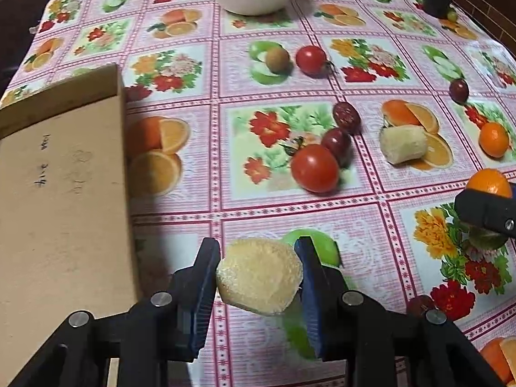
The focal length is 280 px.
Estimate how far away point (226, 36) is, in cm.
33.2
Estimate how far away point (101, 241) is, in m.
0.18
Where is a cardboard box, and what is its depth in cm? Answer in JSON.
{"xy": [37, 237], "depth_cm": 17.3}
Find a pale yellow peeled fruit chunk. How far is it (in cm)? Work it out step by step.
Pixel: (258, 272)
Endpoints: (220, 261), (298, 287)
Size in pixels = sqrt((298 - 220)**2 + (287 - 261)**2) = 82 px
Actual size ~ 3.0 cm
Depth = focal length * actual size / size in pixels = 280 * 3.0 / 82 = 10.2 cm
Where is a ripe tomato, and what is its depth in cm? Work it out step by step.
Pixel: (314, 168)
Endpoints: (298, 151), (334, 187)
Size in pixels = sqrt((334 - 298)**2 + (187 - 151)**2) = 51 px
Actual size ~ 3.6 cm
Depth = focal length * actual size / size in pixels = 280 * 3.6 / 51 = 19.8 cm
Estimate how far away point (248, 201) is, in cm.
20.0
